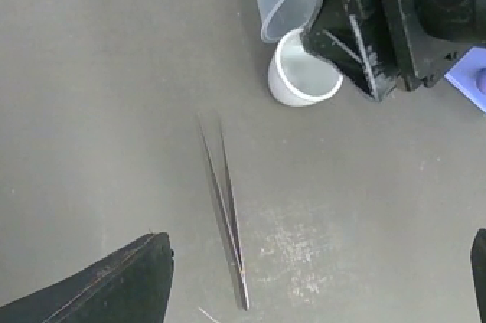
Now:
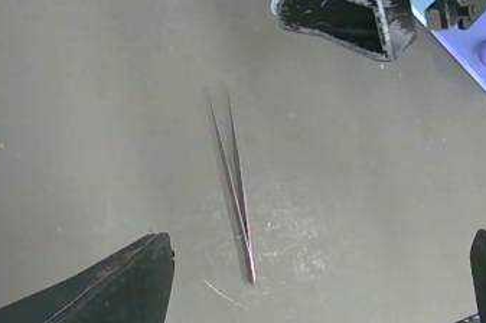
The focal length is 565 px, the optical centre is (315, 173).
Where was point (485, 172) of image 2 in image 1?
[480, 190]
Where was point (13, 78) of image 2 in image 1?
[7, 115]
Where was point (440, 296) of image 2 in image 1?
[436, 314]
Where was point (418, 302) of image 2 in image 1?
[414, 322]
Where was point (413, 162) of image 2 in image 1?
[407, 182]
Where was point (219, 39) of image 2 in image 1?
[211, 68]
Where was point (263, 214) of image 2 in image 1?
[256, 240]
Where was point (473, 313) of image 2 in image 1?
out of view
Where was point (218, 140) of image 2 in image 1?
[211, 169]
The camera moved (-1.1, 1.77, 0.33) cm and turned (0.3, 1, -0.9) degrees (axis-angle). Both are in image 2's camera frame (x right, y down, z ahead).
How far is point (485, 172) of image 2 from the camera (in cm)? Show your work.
In image 1: (480, 190)
Lens distortion: small
With the camera's turn undone = (480, 190) rotated by (-0.3, -1, 0.9) degrees = (469, 195)
Parallax in y = 195 - 172 = 23 px
Pixels from centre = 195 - 173 = 22 px
Depth = (focal length * move down - pixels from centre * move ahead) / parallax = (565 * 1.77 - 22 * 0.33) / 23 = (1000.05 - 7.26) / 23 = 992.79 / 23 = 43.2 cm
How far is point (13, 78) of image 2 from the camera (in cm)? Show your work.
In image 1: (7, 115)
Lens distortion: small
With the camera's turn undone = (7, 115) rotated by (-0.3, -1, 0.9) degrees = (-5, 112)
Parallax in y = 112 - 78 = 34 px
Pixels from centre = 112 - 173 = -61 px
Depth = (focal length * move down - pixels from centre * move ahead) / parallax = (565 * 1.77 - (-61) * 0.33) / 34 = (1000.05 - (-20.13)) / 34 = 1020.18 / 34 = 30.0 cm
